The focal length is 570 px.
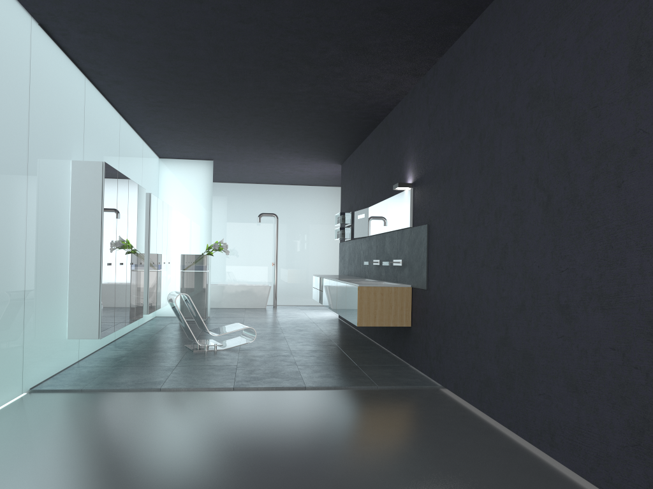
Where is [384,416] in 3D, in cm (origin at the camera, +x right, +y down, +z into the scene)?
(53, 145, 513)

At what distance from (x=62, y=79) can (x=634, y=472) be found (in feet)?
22.2

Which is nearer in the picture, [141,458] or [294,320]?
[141,458]

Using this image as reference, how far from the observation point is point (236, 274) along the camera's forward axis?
17430 millimetres

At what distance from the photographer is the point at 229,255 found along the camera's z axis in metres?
17.4

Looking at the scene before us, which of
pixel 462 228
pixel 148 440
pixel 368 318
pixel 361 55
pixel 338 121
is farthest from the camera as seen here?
pixel 338 121

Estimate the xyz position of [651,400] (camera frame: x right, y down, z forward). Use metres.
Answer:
(1.74, 0.77, 3.03)

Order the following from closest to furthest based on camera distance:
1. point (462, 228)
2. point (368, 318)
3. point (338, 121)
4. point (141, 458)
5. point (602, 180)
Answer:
1. point (602, 180)
2. point (141, 458)
3. point (462, 228)
4. point (368, 318)
5. point (338, 121)

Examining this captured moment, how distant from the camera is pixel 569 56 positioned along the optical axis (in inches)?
153

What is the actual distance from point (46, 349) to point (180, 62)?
371cm

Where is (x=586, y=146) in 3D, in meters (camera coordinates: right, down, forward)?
(1.69, -0.71, 3.66)

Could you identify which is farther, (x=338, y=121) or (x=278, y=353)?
(x=338, y=121)

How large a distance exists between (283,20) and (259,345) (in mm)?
5213

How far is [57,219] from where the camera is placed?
6.53 m

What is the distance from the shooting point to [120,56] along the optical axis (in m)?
6.78

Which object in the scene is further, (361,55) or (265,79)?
(265,79)

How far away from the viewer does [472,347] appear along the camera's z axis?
18.0 ft

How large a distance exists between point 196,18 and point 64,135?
2290 mm

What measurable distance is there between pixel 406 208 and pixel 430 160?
1.04 meters

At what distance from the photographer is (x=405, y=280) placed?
7.87m

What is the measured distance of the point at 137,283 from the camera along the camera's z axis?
9193mm

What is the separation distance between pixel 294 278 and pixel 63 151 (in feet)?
37.2

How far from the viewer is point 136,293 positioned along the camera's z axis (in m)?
9.11
